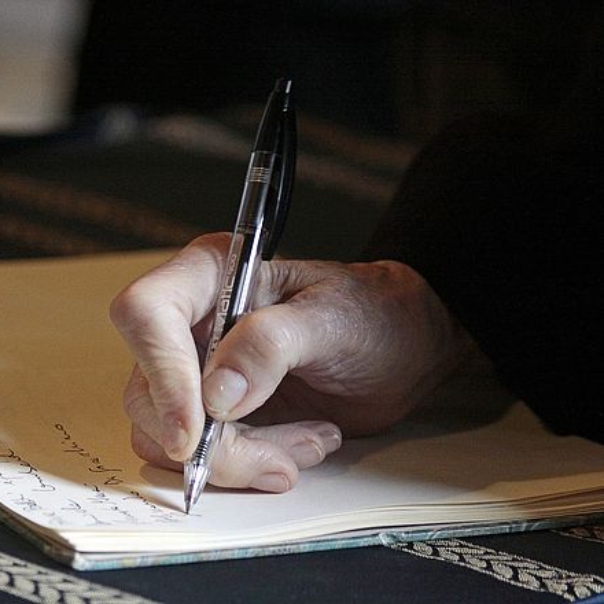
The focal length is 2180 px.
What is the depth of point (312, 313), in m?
0.66
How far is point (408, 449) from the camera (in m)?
0.69
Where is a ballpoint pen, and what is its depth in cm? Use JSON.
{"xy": [249, 247], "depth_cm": 66.4}
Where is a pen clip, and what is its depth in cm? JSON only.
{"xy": [282, 180], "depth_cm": 67.3}
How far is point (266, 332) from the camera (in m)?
0.64
